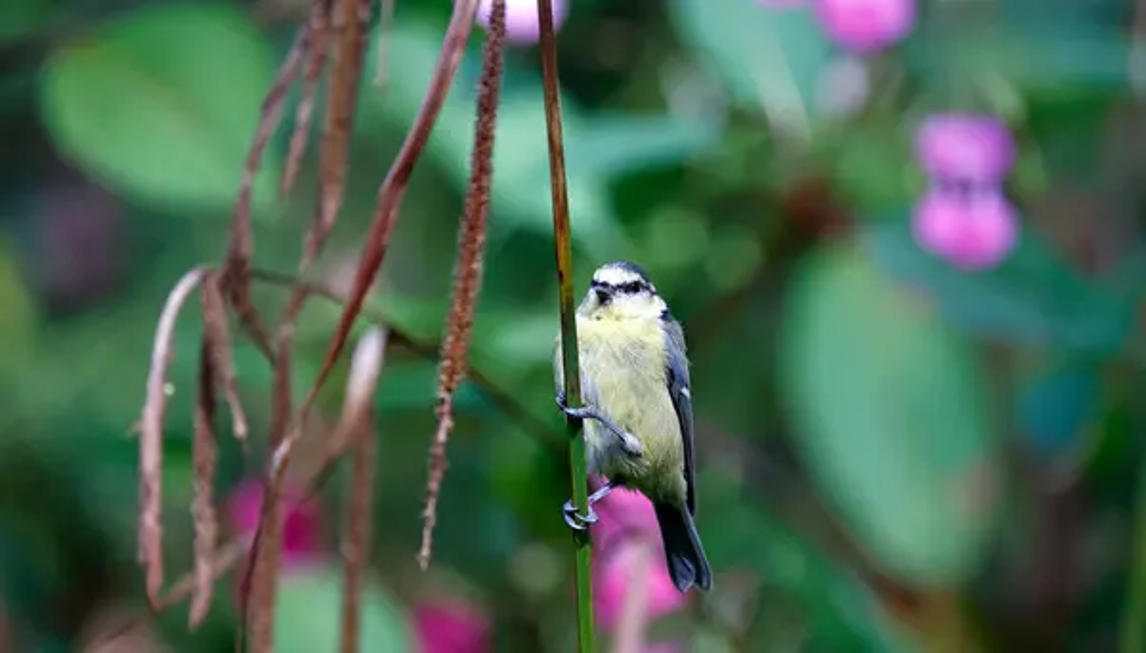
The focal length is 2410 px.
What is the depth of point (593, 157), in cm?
110.1
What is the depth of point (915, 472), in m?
1.109
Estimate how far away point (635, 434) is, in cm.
73.4
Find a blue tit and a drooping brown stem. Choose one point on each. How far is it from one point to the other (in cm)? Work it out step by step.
Blue tit: at (638, 411), depth ≈ 74.3 cm
Drooping brown stem: at (155, 432), depth ≈ 72.3 cm
Gap across the image ≈ 14.5 cm
Depth gap = 74.3 − 72.3 = 2.0 cm
Straight-line distance = √(gap across the image² + depth gap²) = √(14.5² + 2.0²) = 14.6 cm
